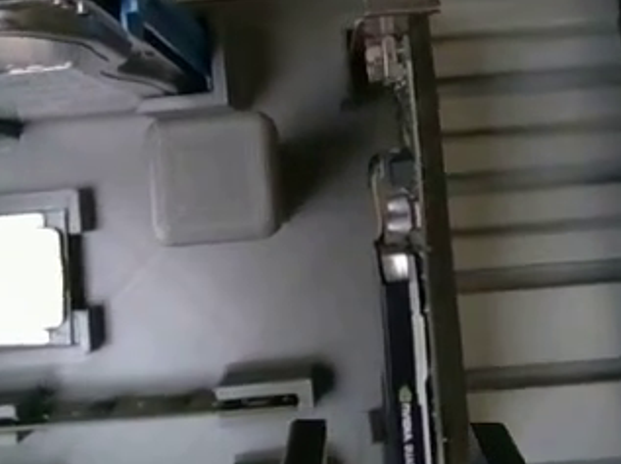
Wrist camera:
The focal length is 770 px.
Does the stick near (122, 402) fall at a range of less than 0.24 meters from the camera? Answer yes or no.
no
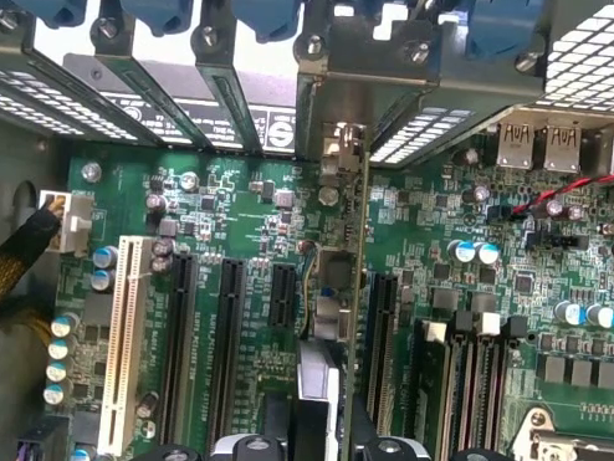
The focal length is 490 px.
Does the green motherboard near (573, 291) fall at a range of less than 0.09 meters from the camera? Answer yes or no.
no
